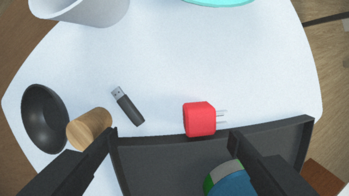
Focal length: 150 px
What lateral offset separates the plug at (x=200, y=118) from the gripper's fingertips?
Options: left: 26 mm | right: 26 mm
Answer: right: 26 mm
What lateral offset separates the USB stick at (x=127, y=106) from the gripper's fingertips?
Options: right: 50 mm | left: 50 mm
Answer: left: 50 mm
What lateral offset separates the can at (x=228, y=181) from the gripper's fingertips?
Options: left: 66 mm | right: 66 mm
Answer: right: 66 mm
What lateral offset separates the bowl at (x=45, y=118) from the gripper's fingertips?
Options: right: 192 mm | left: 192 mm
Answer: left: 192 mm
What lateral offset separates the tray at (x=201, y=159) from the gripper's fingertips?
Options: left: 37 mm | right: 37 mm
Answer: right: 37 mm
find the forward offset of the tray at (x=201, y=159) from the fingertips along the approach axis
Options: 41 mm | 13 mm | 23 mm
Answer: 41 mm
How far is the USB stick at (x=127, y=106) in front of your fingers, counting only the direction they point?
Options: 10 mm | 58 mm | 18 mm | 33 mm
Answer: 33 mm
Could you estimate how far the plug at (x=200, y=118) is from the camera?
Options: 81 mm | 138 mm | 235 mm
Answer: 138 mm
